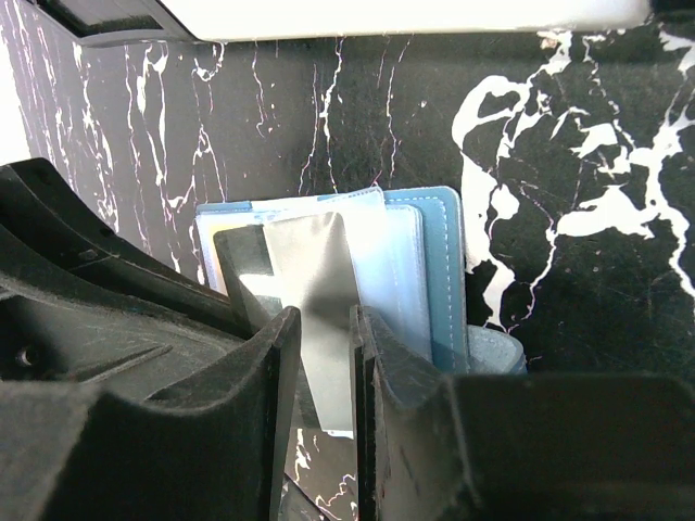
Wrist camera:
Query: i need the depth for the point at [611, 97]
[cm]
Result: 8.8
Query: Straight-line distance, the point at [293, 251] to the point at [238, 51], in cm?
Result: 8.6
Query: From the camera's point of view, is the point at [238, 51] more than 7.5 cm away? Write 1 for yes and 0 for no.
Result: 1
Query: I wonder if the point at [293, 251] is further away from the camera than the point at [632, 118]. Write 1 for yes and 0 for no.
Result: 1
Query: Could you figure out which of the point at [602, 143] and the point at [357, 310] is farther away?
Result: point at [357, 310]
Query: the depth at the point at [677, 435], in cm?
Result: 3.2
